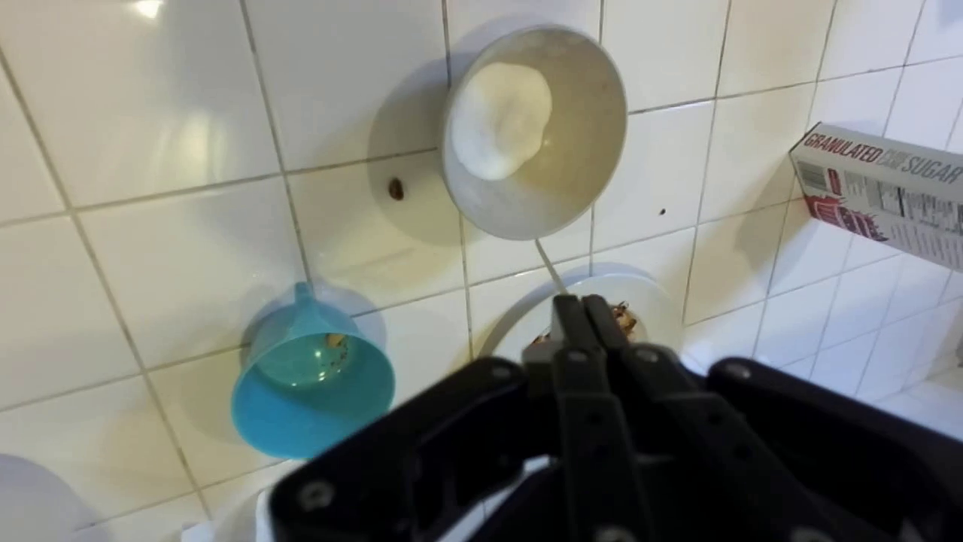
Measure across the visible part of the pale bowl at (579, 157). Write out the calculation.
Actual span ≈ 12.3 cm
Opposite edges: (466, 216), (600, 47)
Apparent span = √((600 − 466)² + (216 − 47)²) = 216 px
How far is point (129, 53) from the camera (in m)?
0.28
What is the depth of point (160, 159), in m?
0.30
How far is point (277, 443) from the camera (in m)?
0.35
